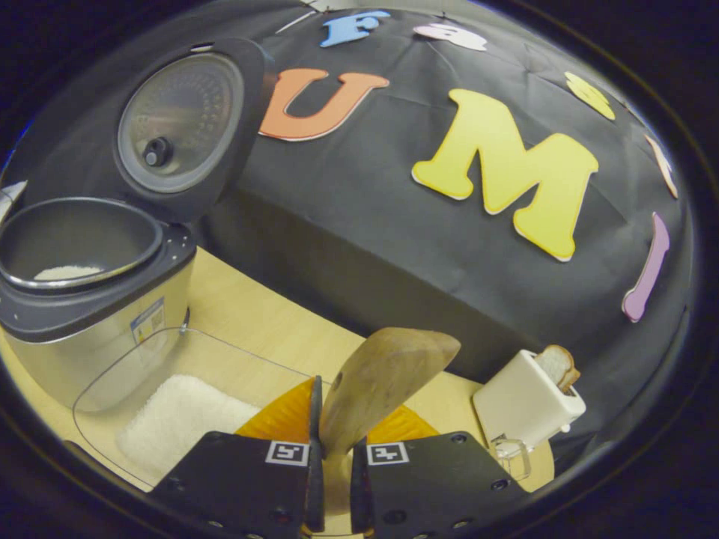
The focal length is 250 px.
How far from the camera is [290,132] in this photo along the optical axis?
0.45m

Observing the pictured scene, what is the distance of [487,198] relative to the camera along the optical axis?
0.40 meters

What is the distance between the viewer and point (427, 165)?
0.41 metres

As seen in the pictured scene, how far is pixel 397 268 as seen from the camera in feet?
1.48

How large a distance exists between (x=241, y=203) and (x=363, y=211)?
0.899 ft

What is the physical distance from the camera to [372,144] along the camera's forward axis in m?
0.42

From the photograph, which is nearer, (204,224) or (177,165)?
(177,165)

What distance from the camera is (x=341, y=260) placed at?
48.0cm

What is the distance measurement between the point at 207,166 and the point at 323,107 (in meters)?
0.35

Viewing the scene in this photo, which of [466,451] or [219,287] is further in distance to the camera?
[219,287]

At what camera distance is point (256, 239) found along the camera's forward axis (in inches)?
20.10

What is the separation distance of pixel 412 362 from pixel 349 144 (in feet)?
1.57

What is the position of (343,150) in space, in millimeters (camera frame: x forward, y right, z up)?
(437, -24, 269)

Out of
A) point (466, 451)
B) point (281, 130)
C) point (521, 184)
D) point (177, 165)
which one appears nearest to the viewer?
point (466, 451)

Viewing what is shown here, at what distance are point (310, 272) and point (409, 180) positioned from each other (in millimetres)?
288

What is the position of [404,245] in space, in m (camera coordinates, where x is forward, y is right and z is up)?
(0.443, 0.083, 0.050)

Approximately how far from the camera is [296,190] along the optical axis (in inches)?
18.35

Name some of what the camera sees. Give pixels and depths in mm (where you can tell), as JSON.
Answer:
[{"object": "rice cooker", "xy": [79, 299]}, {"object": "wooden spoon", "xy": [380, 382], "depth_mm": 72}]
